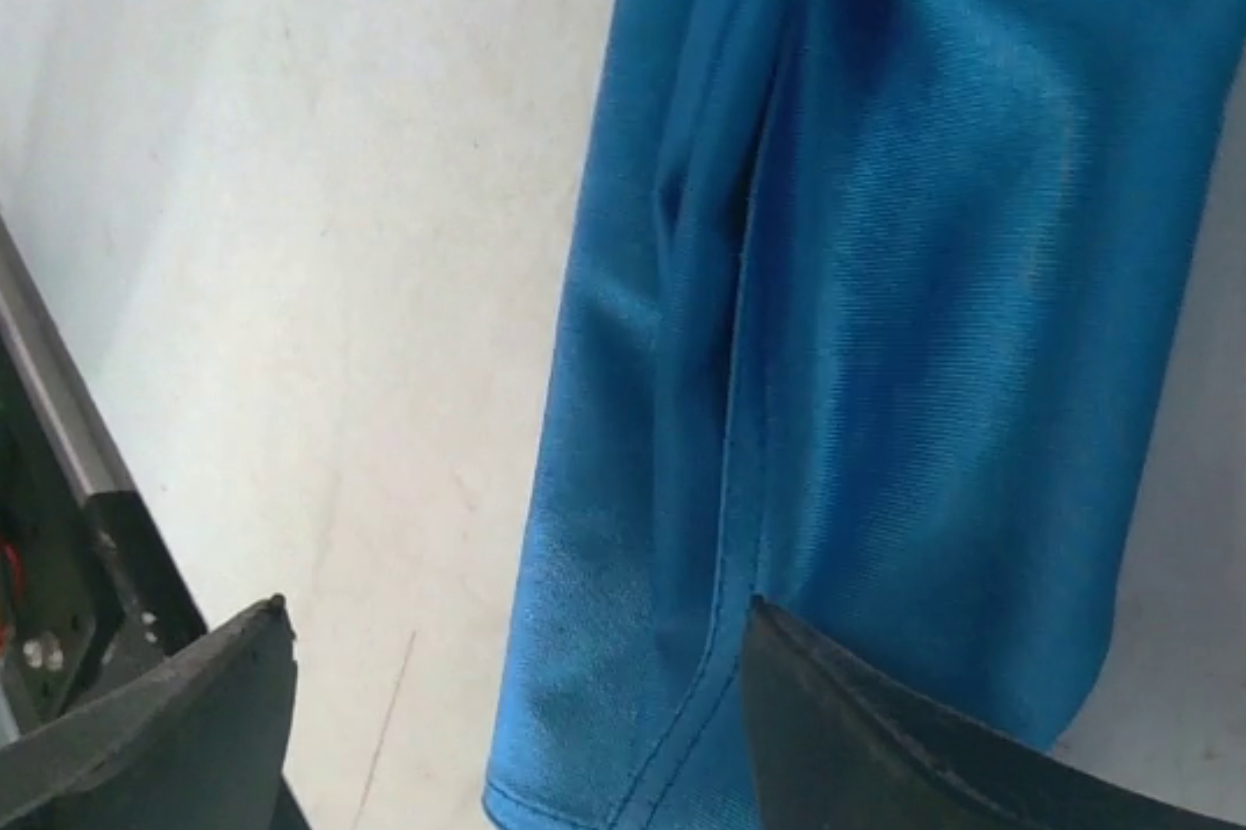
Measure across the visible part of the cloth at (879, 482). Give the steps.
Physical span ≈ 8.7 cm
Edges: (548, 416), (1125, 532)
Span in pixels = sqrt((1125 - 548)^2 + (532 - 416)^2) = 589 px
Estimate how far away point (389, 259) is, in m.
0.222
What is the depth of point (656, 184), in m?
0.147
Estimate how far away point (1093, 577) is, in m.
0.121
